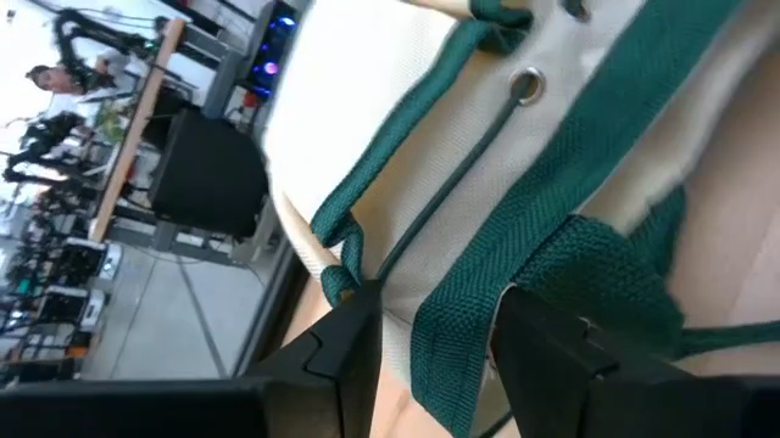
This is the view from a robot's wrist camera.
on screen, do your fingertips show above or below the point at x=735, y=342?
Above.
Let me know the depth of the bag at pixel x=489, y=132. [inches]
4.7 in.
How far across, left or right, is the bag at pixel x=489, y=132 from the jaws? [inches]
Right by 0.7 in.
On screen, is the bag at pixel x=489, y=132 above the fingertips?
Yes.
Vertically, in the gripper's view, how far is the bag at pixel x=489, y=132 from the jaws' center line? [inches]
Up by 1.6 in.
